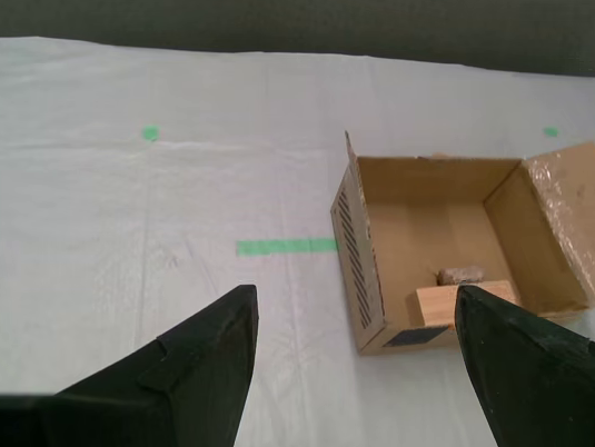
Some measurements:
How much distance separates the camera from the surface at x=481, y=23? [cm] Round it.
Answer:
Roughly 92 cm from the viewpoint.
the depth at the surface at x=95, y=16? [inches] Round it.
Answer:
Depth: 33 in.
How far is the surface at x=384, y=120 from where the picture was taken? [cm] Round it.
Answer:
Close to 68 cm.
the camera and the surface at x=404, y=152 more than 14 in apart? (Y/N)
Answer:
Y
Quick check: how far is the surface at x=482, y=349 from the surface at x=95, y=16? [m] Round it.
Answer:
About 0.95 m, straight-line.
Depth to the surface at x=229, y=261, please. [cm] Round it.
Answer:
I'd say 51 cm.
